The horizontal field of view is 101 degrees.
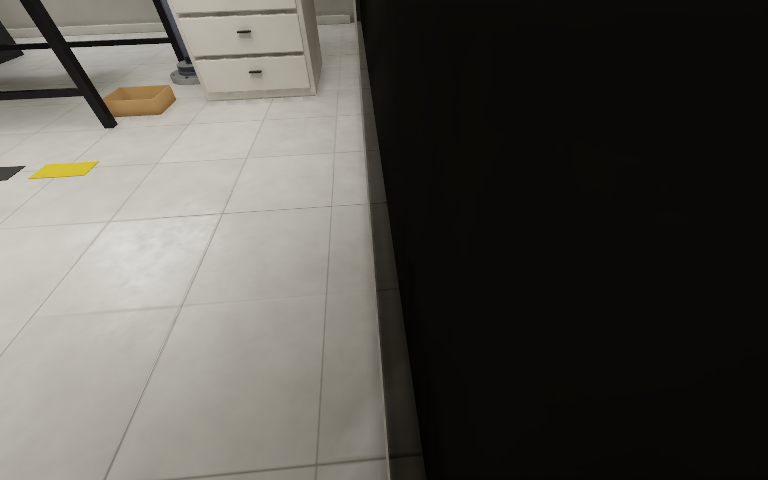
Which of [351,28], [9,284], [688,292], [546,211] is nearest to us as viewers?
[688,292]

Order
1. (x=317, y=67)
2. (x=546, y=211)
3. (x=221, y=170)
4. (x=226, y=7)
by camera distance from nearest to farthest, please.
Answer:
1. (x=546, y=211)
2. (x=221, y=170)
3. (x=226, y=7)
4. (x=317, y=67)

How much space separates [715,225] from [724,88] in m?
0.030

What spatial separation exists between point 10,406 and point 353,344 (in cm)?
85.4

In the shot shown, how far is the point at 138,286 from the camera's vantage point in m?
1.046

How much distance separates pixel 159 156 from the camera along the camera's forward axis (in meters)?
1.659

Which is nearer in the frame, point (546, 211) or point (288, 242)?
point (546, 211)

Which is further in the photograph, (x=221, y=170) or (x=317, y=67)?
(x=317, y=67)

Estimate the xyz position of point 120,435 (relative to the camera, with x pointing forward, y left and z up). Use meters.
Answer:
(0.735, 0.610, -0.452)

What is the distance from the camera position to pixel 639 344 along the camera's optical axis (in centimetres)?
9.8

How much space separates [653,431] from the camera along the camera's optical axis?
0.095 metres

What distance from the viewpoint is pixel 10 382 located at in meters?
0.828

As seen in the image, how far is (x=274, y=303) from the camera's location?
38.84 inches

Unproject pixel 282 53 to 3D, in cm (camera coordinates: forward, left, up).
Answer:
(201.4, 64.4, 118.3)

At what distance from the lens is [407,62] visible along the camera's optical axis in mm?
511

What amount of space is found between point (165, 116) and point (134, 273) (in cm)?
140.9

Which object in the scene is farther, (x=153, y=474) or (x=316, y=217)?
(x=316, y=217)

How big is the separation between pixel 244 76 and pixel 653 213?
2.453 metres

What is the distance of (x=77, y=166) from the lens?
159.7 centimetres

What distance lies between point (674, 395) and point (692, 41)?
91 mm

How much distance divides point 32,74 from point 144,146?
7.066 feet

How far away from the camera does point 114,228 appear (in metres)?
1.257

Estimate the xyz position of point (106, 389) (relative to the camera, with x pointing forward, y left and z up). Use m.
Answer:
(0.810, 0.708, -0.382)
